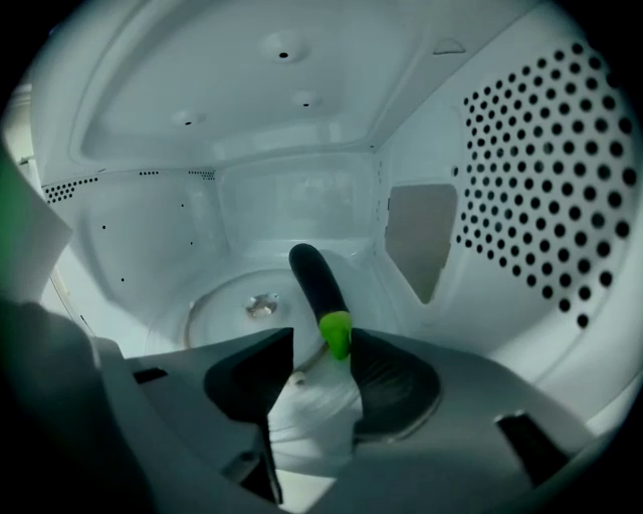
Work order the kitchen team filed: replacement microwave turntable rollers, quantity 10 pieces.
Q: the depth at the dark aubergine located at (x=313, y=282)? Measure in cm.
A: Roughly 13.8 cm from the viewpoint.
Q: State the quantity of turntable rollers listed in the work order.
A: 10 pieces
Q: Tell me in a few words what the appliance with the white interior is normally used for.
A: Heating food
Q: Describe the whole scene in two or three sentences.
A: The view looks into the white interior of what appears to be a microwave oven, with a panel of round holes on the right wall. In the foreground, a gripper with black fingertips is at a dark, elongated object with a bright green end. The edges of the image are dark and curved, as from a wide-angle lens.
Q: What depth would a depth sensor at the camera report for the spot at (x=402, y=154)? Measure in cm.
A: About 11.0 cm from the camera.
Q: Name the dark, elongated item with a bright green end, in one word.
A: Eggplant
